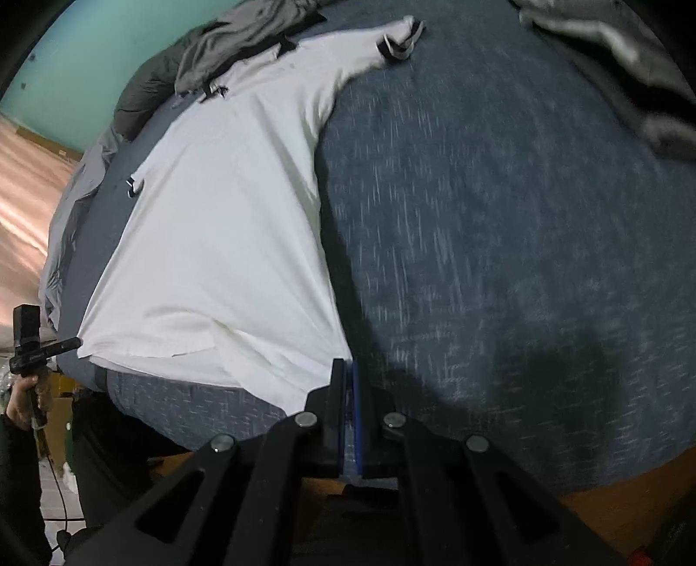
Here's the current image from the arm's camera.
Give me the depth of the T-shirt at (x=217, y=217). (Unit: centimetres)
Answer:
~24.9 cm
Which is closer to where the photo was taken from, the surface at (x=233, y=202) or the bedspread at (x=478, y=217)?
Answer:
the bedspread at (x=478, y=217)
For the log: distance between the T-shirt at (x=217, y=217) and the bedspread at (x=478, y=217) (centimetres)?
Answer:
~24.4 cm
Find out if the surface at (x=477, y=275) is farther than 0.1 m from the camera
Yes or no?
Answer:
yes
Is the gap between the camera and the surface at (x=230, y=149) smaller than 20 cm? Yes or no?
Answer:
no
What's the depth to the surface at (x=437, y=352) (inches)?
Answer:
~5.3 in
